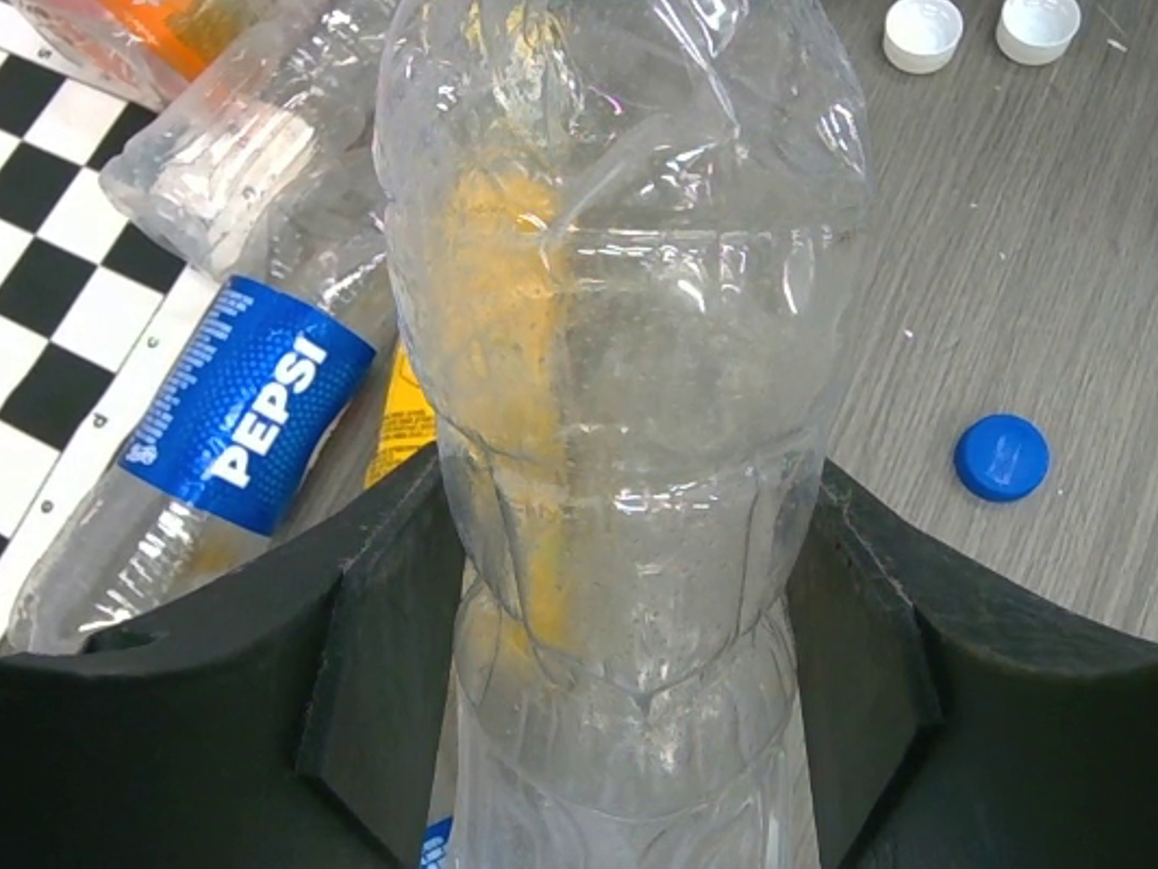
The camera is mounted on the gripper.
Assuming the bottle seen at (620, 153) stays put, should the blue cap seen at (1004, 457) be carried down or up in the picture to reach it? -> up
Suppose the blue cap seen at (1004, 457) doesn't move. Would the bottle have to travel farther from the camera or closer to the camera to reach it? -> farther
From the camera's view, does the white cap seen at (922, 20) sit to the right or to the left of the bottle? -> right
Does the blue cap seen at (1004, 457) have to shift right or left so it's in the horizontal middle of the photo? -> left
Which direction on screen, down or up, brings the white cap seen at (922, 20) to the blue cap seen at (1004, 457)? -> down
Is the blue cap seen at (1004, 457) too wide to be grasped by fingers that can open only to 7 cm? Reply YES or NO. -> NO
